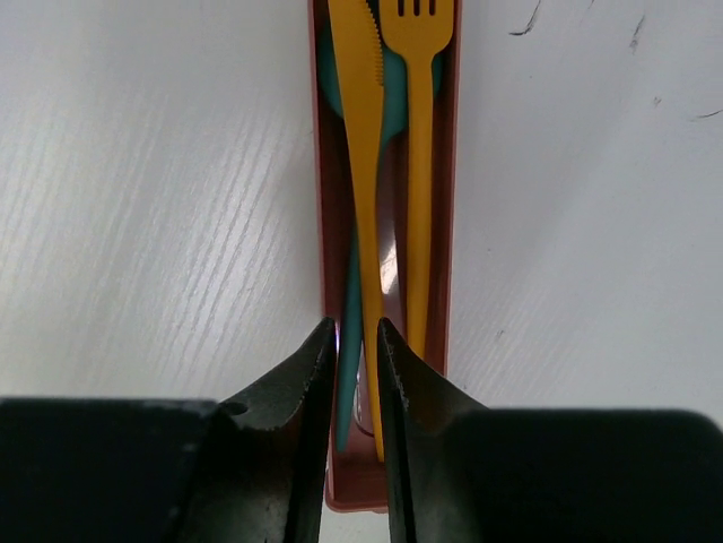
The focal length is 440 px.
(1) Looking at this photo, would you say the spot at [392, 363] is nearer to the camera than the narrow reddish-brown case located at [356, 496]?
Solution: Yes.
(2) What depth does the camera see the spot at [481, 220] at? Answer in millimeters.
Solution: Approx. 173 mm.
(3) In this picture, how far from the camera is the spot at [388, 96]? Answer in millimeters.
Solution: Approx. 138 mm.
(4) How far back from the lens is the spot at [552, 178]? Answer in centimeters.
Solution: Approx. 17.1 cm.
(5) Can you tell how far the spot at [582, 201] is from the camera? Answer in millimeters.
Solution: Approx. 175 mm.
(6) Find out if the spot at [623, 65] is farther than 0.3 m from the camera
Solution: No.
